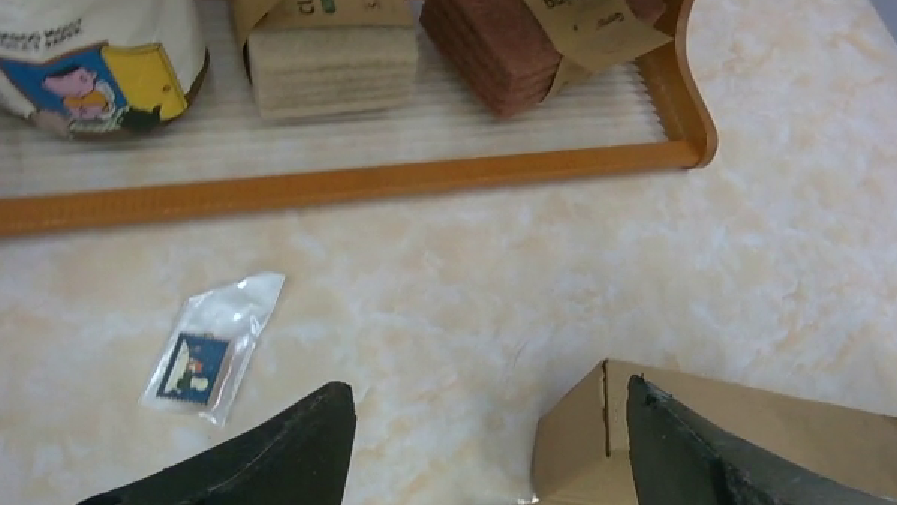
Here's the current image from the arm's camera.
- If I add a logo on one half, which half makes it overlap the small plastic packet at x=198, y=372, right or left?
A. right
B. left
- B
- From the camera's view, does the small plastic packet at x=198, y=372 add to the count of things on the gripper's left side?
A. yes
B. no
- A
